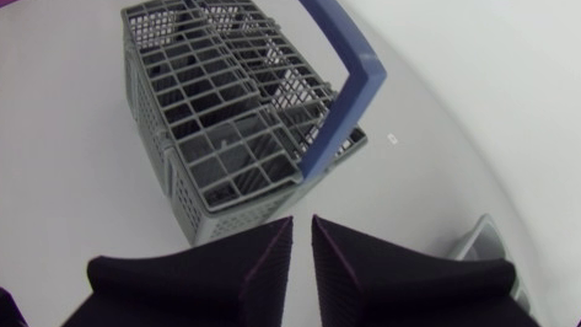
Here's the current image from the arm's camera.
[INFO] depth to the basket at (231, 102): 18.7 cm
[INFO] the surface at (509, 218) z-depth: 49.0 cm
[INFO] dist the surface at (471, 213) to the basket at (231, 102): 46.7 cm
